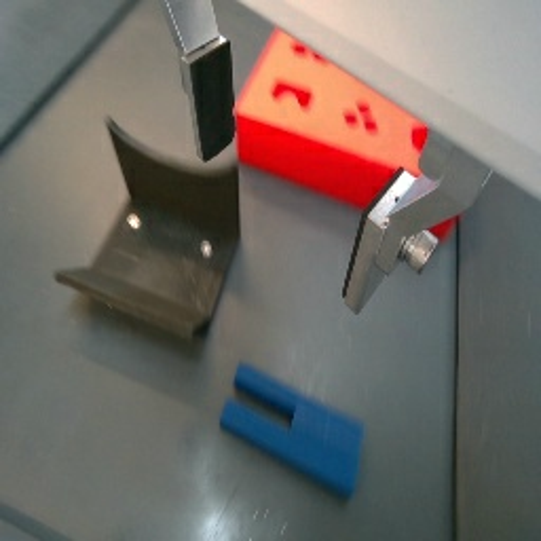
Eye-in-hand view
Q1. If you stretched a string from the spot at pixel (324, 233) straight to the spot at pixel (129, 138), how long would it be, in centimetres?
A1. 19.3

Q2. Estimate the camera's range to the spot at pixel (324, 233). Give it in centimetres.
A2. 33.2

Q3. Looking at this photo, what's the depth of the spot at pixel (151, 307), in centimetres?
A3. 25.5

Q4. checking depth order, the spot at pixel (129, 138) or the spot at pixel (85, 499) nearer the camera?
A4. spot at pixel (85, 499)

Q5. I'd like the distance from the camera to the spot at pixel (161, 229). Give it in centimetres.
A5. 31.9

